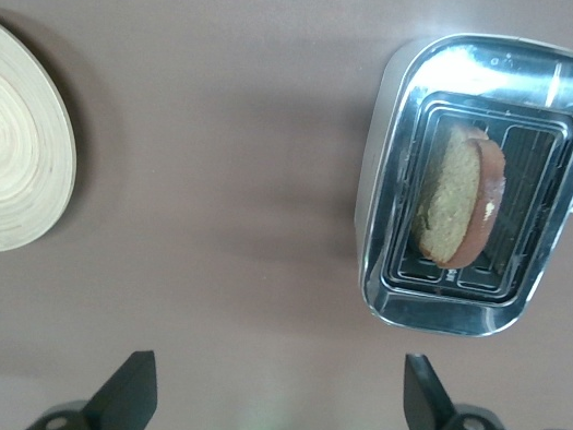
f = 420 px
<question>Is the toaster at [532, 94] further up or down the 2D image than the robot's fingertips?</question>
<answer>In the 2D image, the toaster at [532, 94] appears further up.</answer>
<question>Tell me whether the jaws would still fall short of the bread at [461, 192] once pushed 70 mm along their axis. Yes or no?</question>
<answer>yes</answer>
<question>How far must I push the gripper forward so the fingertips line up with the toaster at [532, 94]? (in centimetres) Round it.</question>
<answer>Looks like 15 cm.</answer>
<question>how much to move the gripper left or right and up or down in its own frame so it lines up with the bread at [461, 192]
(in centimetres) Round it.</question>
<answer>Shift 12 cm to the right and 6 cm up.</answer>
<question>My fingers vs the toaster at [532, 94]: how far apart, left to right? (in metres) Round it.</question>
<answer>My estimate is 0.17 m to the right.</answer>
